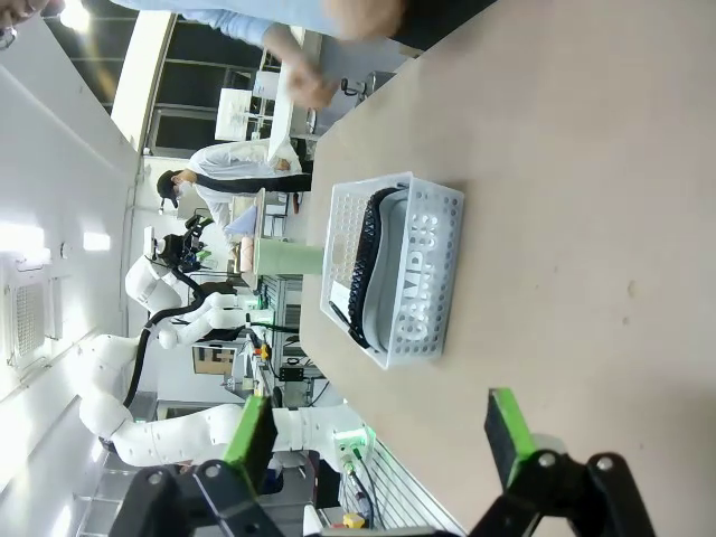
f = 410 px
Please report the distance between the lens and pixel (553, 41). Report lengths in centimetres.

29.8cm

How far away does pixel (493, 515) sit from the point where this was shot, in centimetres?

8.8cm

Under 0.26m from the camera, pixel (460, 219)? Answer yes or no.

no

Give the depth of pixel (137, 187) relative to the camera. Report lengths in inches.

181.9in

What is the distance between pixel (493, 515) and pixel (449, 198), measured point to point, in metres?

0.377m

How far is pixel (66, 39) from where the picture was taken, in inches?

157.7in

